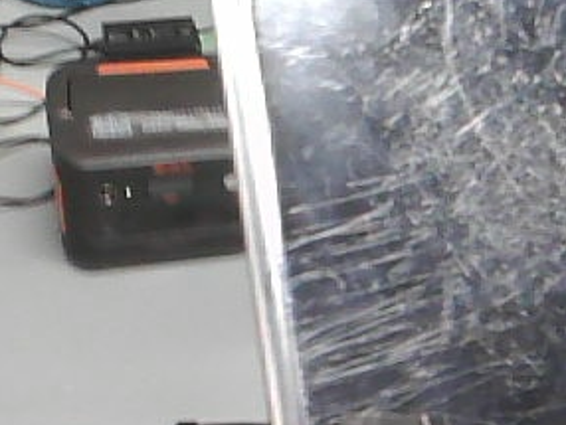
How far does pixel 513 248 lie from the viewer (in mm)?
185

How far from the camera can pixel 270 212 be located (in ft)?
0.421

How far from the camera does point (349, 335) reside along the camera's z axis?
0.170 m

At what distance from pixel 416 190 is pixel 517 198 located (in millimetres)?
21

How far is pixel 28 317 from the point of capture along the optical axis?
4.681 ft

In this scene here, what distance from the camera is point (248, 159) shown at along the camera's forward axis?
13.2 cm

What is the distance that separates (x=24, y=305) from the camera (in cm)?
144.2

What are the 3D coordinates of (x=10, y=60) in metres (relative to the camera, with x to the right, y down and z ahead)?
(-0.562, -0.315, 2.022)

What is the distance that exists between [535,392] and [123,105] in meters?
1.533

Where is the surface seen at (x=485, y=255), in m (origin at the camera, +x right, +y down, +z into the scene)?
(0.038, 0.008, 0.183)

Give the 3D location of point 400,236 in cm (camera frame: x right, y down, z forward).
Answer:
(2.2, 0.4, 17.9)

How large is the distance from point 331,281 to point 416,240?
18mm

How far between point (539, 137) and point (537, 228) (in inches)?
0.69

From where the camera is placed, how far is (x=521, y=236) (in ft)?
0.609

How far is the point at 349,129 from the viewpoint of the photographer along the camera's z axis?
6.93 inches

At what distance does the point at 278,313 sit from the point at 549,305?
0.256 feet

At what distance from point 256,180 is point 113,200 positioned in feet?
4.770

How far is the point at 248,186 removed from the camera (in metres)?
0.129
